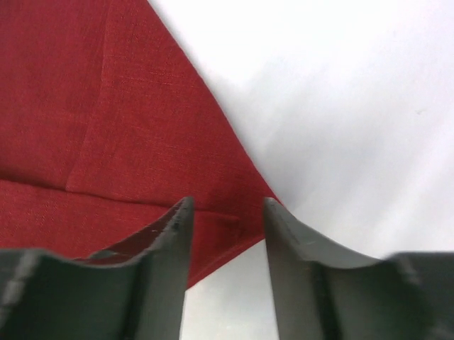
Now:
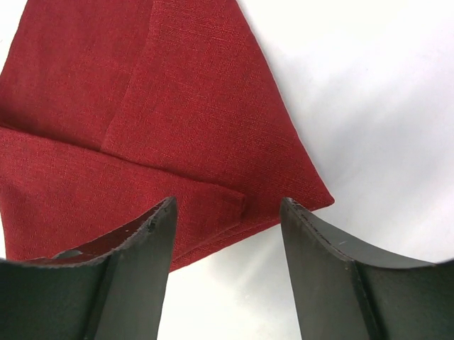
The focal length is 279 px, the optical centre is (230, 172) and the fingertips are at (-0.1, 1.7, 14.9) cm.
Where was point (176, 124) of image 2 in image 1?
[138, 166]
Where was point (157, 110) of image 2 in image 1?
[117, 156]
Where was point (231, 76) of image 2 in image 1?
[185, 116]
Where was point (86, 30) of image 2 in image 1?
[38, 86]
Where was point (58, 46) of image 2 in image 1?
[8, 104]
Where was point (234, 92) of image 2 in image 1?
[189, 131]
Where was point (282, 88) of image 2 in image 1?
[233, 122]
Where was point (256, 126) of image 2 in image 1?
[213, 160]
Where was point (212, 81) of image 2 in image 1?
[167, 122]
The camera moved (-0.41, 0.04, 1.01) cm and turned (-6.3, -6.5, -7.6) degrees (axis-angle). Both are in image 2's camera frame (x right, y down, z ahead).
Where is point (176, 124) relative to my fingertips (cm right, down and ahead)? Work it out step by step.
In image 1: (138, 166)
Lens distortion: small
Corrected for the turn = (138, 166) rotated by (6.3, 6.5, 7.6) degrees = (175, 126)
Parallax in y = 126 − 124 = 2 px, too small to triangulate
Depth by eye ≈ 20.5 cm
Right of the camera = (x − centre x) × depth / focal length = (176 − 230) × 20.5 / 279 = -4.0 cm
Down from the camera = (y − centre y) × depth / focal length = (124 − 172) × 20.5 / 279 = -3.5 cm
Offset = (right, down, depth) − fingertips = (-4.0, -3.5, 20.5) − (-0.1, 1.7, 14.9) = (-3.9, -5.2, 5.6) cm
Is that point where the fingertips would close? no
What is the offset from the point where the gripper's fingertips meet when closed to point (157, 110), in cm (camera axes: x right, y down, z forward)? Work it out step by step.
In image 1: (117, 156)
Lens distortion: small
Corrected for the turn = (117, 156) rotated by (6.3, 6.5, 7.6) degrees = (156, 114)
Parallax in y = 114 − 110 = 4 px, too small to triangulate
Depth by eye ≈ 21.1 cm
Right of the camera = (x − centre x) × depth / focal length = (157 − 230) × 21.1 / 279 = -5.5 cm
Down from the camera = (y − centre y) × depth / focal length = (110 − 172) × 21.1 / 279 = -4.7 cm
Offset = (right, down, depth) − fingertips = (-5.5, -4.7, 21.1) − (-0.1, 1.7, 14.9) = (-5.4, -6.4, 6.2) cm
Is that point where the fingertips would close? no
